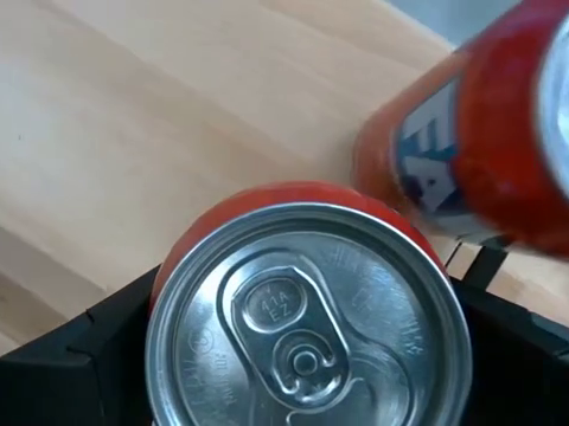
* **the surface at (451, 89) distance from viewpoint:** 9.8 cm
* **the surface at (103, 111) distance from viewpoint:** 18.3 cm
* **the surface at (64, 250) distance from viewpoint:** 18.3 cm
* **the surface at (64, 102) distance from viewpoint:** 18.2 cm
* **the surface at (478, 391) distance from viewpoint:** 7.7 cm
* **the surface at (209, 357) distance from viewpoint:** 6.8 cm
